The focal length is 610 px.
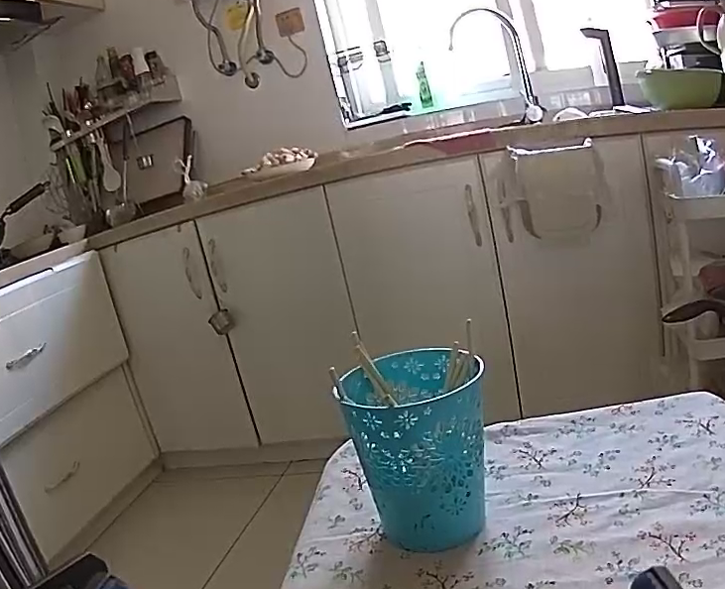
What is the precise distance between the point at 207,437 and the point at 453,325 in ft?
2.692

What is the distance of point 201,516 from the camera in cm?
152.0

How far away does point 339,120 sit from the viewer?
196.2 cm

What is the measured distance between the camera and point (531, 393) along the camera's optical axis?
1449mm

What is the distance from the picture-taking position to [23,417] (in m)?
1.289

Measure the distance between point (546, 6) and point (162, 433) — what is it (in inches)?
71.03

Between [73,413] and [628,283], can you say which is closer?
[628,283]

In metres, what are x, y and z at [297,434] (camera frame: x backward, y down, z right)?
(-1.669, 0.389, -0.185)

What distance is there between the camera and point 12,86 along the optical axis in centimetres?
203.9

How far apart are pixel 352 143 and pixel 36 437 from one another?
1.299 meters

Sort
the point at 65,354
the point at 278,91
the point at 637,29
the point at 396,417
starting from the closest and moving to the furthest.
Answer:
the point at 396,417
the point at 65,354
the point at 637,29
the point at 278,91

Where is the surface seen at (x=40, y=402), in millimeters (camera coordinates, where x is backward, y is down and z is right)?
(-1353, 236, -805)

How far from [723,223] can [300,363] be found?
43.29 inches

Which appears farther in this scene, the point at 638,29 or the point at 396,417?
the point at 638,29

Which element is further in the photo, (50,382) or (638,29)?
(638,29)

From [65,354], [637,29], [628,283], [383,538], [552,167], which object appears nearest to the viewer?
[383,538]

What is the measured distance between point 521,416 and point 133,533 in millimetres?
1087

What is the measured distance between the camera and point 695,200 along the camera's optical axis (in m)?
0.990

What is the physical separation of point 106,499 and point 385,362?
130.9 centimetres

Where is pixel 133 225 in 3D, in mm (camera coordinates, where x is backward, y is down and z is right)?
(-1620, -210, -634)

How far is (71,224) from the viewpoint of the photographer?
2.075 meters

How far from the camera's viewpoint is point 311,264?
1.518m

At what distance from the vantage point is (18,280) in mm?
1354
